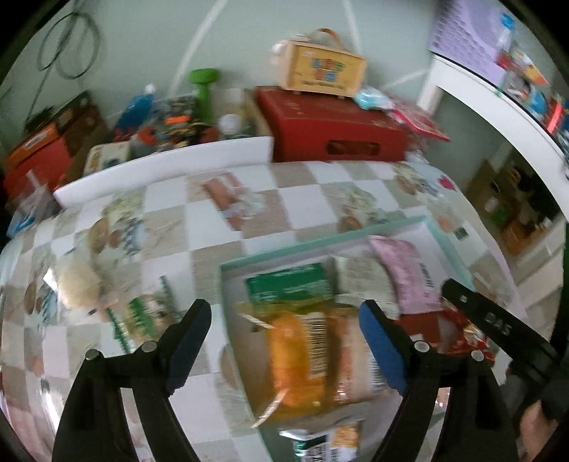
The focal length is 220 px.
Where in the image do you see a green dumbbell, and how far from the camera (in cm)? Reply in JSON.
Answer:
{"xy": [205, 87], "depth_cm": 40.2}

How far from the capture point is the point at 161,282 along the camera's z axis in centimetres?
20.5

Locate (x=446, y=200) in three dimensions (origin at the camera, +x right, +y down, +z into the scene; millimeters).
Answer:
(302, -82, 316)

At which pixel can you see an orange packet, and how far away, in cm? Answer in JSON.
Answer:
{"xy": [295, 359], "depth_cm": 13.4}

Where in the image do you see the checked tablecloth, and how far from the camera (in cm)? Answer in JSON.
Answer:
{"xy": [171, 227], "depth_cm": 23.8}

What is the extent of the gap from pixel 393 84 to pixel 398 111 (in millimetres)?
228

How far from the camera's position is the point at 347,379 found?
14.1 cm

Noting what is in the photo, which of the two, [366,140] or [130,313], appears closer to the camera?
[130,313]

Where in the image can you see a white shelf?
[498, 96]

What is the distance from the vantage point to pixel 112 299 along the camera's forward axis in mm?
180

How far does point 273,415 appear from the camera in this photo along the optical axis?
0.13 meters

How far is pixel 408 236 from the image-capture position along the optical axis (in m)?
0.27

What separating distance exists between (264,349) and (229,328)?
3.7 centimetres

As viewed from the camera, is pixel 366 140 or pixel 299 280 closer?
pixel 299 280

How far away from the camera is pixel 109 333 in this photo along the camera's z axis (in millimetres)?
163

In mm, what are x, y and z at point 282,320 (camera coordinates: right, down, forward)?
(-1, 54, 149)

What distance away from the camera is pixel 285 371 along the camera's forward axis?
133mm

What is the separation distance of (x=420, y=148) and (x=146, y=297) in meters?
0.76

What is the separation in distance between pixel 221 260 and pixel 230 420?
0.542 ft

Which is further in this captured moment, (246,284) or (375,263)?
(375,263)

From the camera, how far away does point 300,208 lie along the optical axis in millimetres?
279
